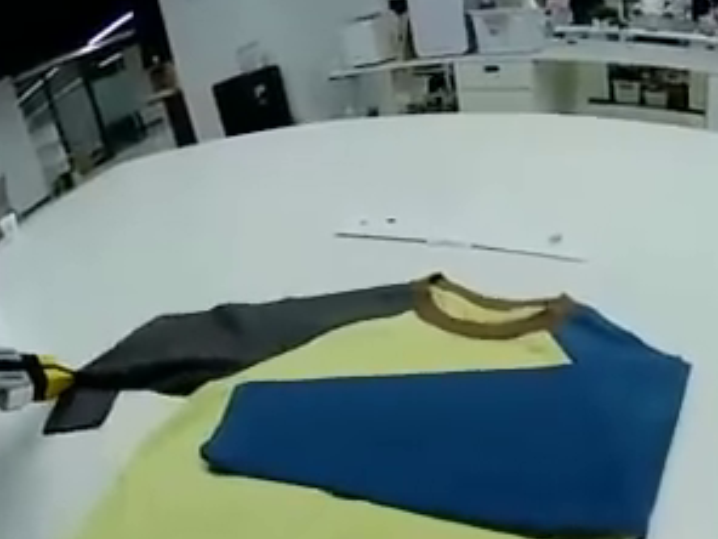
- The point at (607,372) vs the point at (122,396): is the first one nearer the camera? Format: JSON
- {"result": true}
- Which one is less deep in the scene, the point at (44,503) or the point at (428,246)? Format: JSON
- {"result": "point at (44,503)"}
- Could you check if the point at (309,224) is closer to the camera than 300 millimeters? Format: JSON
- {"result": false}
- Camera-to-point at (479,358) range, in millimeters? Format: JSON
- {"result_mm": 356}
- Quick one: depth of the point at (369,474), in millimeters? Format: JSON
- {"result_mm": 285}
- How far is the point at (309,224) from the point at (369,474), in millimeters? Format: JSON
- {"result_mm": 438}
